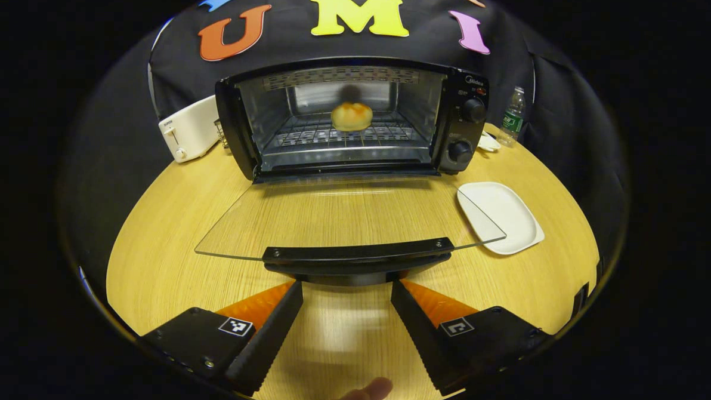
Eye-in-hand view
**Let me check the distance from the surface at 281,151 to the black electric oven at 352,154.**
approximately 10.8 cm

**I need the actual distance from the surface at 395,197 to the surface at 324,289, not the on-screen one.**
approximately 15.4 cm

**how far is it the surface at 287,239 to the surface at 254,213**
approximately 7.3 cm

**Find the depth of the surface at 395,197.**
approximately 24.6 cm

**Which of these is closer to the viewer: the surface at 324,289 or the black electric oven at 352,154?**
the surface at 324,289

**Is it more than 60 cm from the camera to the surface at 281,151?**
no

**What is the distance between the surface at 401,174 and the surface at 306,202, measured point to point?**
approximately 13.5 cm

